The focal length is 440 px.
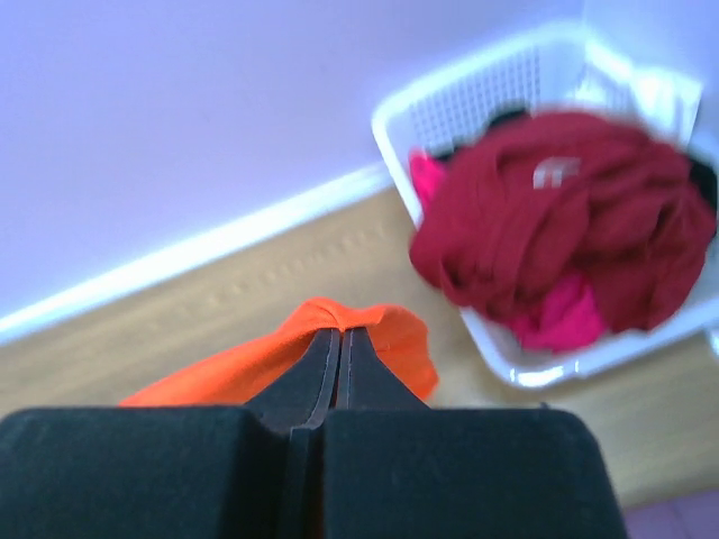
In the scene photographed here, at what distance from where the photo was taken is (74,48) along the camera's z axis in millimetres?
372

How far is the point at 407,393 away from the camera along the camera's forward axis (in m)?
0.09

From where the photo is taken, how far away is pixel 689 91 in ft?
1.28

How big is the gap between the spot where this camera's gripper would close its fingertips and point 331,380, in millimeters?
56

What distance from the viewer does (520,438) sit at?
3.2 cm

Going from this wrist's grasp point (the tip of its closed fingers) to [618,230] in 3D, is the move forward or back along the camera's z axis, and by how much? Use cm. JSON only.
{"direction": "forward", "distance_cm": 16.6}

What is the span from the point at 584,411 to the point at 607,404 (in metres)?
0.02

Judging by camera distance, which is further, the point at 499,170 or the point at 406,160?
the point at 406,160

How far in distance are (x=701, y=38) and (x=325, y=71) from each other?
337 mm

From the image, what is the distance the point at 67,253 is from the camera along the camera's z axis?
582 millimetres

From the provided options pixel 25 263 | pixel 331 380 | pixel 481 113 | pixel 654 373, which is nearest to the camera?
pixel 331 380

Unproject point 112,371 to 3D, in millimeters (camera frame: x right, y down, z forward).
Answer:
(-332, 132, 582)

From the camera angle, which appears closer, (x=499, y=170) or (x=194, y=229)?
(x=499, y=170)

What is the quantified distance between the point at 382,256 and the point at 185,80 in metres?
0.29

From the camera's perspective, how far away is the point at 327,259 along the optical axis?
0.57 metres

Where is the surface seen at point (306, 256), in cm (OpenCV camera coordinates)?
(-7.4, -2.0, 57.9)

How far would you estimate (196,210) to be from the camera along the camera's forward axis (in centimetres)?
58.3

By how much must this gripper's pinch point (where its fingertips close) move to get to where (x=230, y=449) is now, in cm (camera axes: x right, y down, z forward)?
(-0.5, -0.5, -11.3)

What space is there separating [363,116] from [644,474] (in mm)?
470

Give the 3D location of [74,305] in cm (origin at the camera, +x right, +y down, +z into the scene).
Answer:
(-42.6, 5.0, 64.5)

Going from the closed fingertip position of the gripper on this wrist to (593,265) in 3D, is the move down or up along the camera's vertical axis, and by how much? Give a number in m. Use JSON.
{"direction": "up", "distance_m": 0.025}

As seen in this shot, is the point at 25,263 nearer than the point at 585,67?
No

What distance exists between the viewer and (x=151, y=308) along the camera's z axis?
608mm

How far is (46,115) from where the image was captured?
414 millimetres

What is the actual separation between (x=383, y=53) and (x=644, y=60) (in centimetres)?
26.2

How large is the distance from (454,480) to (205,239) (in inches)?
25.46

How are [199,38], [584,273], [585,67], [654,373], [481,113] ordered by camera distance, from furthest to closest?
[481,113], [585,67], [654,373], [199,38], [584,273]
